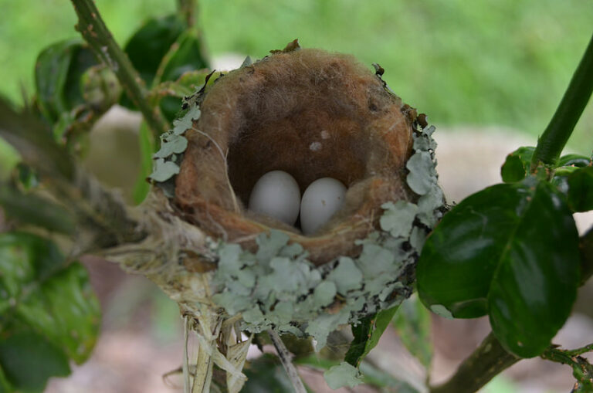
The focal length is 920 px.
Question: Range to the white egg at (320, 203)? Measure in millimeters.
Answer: 190 millimeters, roughly.

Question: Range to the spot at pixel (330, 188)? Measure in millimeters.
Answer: 193 millimeters, roughly.

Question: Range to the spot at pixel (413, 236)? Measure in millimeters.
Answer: 150 millimeters, roughly.

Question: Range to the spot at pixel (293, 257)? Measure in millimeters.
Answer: 148 millimeters, roughly.

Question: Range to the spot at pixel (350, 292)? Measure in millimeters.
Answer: 147 millimeters, roughly.

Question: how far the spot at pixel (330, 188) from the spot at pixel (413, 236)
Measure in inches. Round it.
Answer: The distance is about 2 inches.

